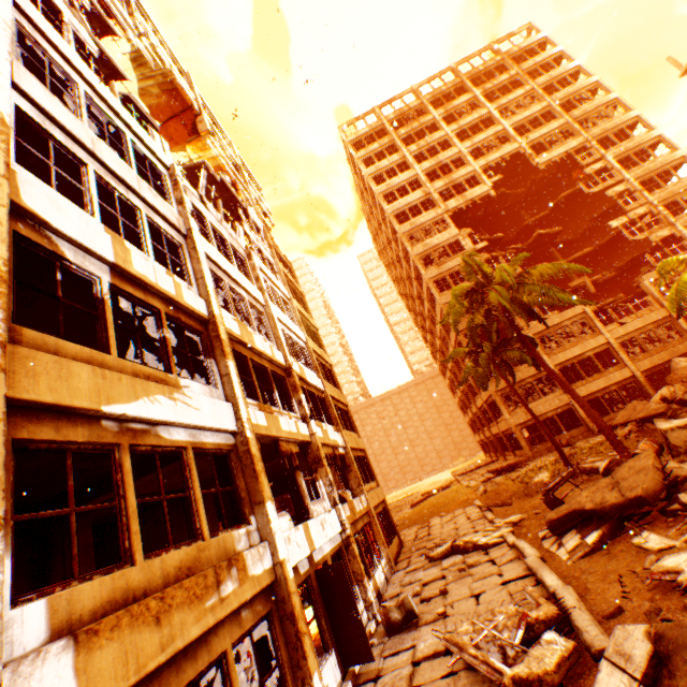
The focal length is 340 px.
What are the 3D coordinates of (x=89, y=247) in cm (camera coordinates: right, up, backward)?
(-430, 163, -582)

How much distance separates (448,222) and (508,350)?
20.8 meters

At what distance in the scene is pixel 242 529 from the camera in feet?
21.3

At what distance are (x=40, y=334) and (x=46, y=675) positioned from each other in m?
3.56

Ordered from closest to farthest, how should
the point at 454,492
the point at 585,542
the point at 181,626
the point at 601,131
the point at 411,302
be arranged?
the point at 181,626
the point at 585,542
the point at 454,492
the point at 601,131
the point at 411,302

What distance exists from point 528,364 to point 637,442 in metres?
7.59

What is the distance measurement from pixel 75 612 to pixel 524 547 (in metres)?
11.6

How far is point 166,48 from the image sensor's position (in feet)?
65.2

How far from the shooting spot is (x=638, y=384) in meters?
26.2

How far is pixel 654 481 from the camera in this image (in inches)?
341

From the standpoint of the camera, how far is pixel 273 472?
17562 mm

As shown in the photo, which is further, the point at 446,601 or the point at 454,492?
the point at 454,492

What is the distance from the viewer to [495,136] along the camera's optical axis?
3638 cm

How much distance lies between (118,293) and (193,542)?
14.8 feet

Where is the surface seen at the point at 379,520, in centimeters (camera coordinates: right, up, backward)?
(181, -890, -1731)

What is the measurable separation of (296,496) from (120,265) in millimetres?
18718

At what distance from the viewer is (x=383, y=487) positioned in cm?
7012

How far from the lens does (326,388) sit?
60.5ft

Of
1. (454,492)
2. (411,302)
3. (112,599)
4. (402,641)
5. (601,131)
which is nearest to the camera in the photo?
(112,599)

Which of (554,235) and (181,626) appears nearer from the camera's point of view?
(181,626)

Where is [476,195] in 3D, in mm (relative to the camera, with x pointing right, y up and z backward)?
(13351, 14865, -34594)

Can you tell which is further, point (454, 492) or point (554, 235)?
point (554, 235)

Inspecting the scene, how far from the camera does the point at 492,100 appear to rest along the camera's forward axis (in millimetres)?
40250
